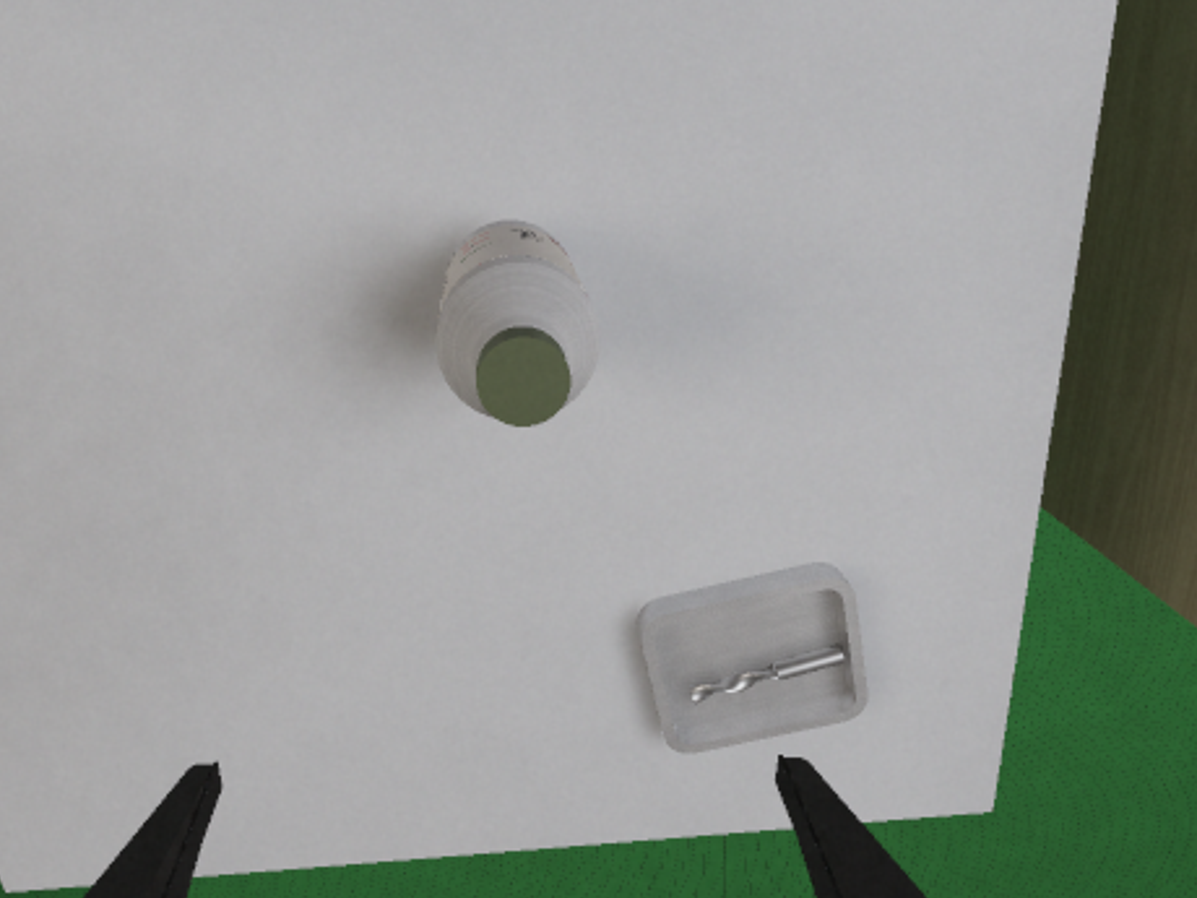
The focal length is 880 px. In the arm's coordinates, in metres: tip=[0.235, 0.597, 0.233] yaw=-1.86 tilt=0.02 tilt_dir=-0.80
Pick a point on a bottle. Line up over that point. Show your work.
Bottle: at (516, 324)
Going straight down, the gripper lands at: (487, 397)
Offset right in the image ≈ 0.010 m
Offset up in the image ≈ 0.020 m
Image right, in the arm's axes = (cos(yaw), sin(yaw)) = (cos(-1.86), sin(-1.86)) = (-0.285, -0.958)
Image up, in the arm's axes = (-sin(yaw), cos(yaw)) = (0.958, -0.285)
Move = offset right · image right + offset up · image up = 0.010 · (-0.285, -0.958) + 0.020 · (0.958, -0.285) = (0.016, -0.015) m
New position = tip + move = (0.235, 0.597) + (0.016, -0.015) = (0.251, 0.582) m
Length of the move = √(0.016² + (-0.015)²) = 0.022 m
Already lined up (within 0.02 m)? 0.022 ≥ 0.02, so no
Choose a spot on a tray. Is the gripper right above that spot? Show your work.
Tray: at (753, 641)
Going straight down, the gripper lands at: (487, 397)
Offset right in the image ≈ 0.143 m
Offset up in the image ≈ -0.192 m
Image right, in the arm's axes = (cos(yaw), sin(yaw)) = (cos(-1.86), sin(-1.86)) = (-0.285, -0.958)
Image up, in the arm's axes = (-sin(yaw), cos(yaw)) = (0.958, -0.285)
Move = offset right · image right + offset up · image up = 0.143 · (-0.285, -0.958) + (-0.192) · (0.958, -0.285) = (-0.225, -0.082) m
New position = tip + move = (0.235, 0.597) + (-0.225, -0.082) = (0.010, 0.515) m
Length of the move = √((-0.225)² + (-0.082)²) = 0.239 m
Lined up (within 0.02 m)? 0.239 ≥ 0.02, so no
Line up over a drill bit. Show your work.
Drill bit: at (774, 672)
Going straight down, the gripper lands at: (487, 397)
Offset right in the image ≈ 0.153 m
Offset up in the image ≈ -0.207 m
Image right, in the arm's axes = (cos(yaw), sin(yaw)) = (cos(-1.86), sin(-1.86)) = (-0.285, -0.958)
Image up, in the arm's axes = (-sin(yaw), cos(yaw)) = (0.958, -0.285)
Move = offset right · image right + offset up · image up = 0.153 · (-0.285, -0.958) + (-0.207) · (0.958, -0.285) = (-0.242, -0.088) m
New position = tip + move = (0.235, 0.597) + (-0.242, -0.088) = (-0.007, 0.509) m
Length of the move = √((-0.242)² + (-0.088)²) = 0.258 m
Already lined up (within 0.02 m)? 0.258 ≥ 0.02, so no
